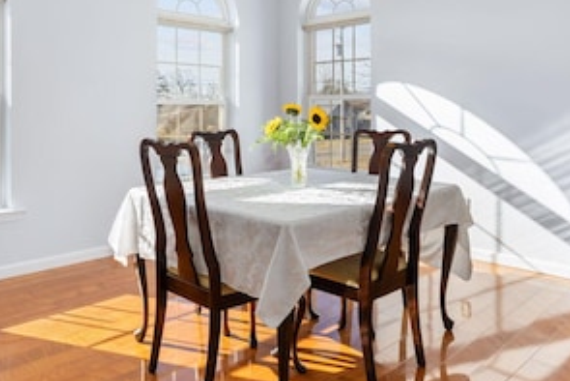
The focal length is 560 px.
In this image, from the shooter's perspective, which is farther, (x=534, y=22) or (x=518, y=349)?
(x=534, y=22)

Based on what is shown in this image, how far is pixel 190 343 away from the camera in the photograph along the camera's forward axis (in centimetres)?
284

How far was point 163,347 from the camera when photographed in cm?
280

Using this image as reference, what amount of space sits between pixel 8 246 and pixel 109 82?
1389mm

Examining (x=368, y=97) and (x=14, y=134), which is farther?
(x=368, y=97)

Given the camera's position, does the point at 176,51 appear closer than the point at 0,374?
No

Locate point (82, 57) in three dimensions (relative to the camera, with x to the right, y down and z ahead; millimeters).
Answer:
(-1519, -997, 3941)

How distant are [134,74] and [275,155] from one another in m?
1.84

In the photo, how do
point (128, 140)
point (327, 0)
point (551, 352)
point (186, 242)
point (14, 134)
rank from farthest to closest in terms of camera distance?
point (327, 0) > point (128, 140) > point (14, 134) > point (551, 352) > point (186, 242)

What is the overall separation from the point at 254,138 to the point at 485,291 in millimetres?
2569

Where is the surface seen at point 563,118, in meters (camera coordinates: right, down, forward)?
(1.85, -0.50, 3.87)

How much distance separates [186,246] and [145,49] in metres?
2.56

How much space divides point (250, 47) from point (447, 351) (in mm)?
3402

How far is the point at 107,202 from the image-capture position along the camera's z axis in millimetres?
4257

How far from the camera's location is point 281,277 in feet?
6.80

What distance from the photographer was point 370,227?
234cm

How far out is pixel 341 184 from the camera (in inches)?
116

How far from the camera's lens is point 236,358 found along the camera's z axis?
272cm

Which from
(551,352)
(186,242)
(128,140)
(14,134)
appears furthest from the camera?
(128,140)

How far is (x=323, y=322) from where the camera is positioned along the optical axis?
321cm

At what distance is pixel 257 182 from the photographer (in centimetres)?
304

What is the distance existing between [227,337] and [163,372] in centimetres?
48

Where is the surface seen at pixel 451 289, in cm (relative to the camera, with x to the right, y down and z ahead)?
(105, 61, 380)
